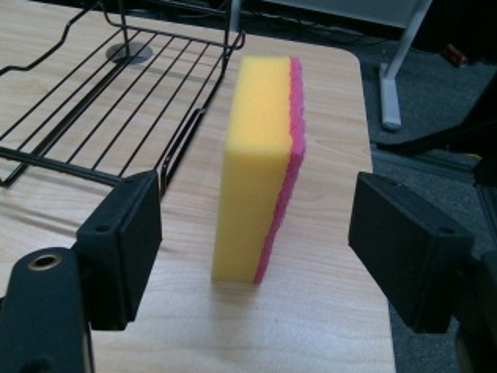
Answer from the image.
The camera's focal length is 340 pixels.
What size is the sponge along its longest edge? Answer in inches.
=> Best guess, 4.8 inches.
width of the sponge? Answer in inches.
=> Maybe 1.1 inches.
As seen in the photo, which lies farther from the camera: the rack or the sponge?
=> the rack
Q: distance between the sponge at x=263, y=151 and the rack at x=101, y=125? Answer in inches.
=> ~8.2 inches
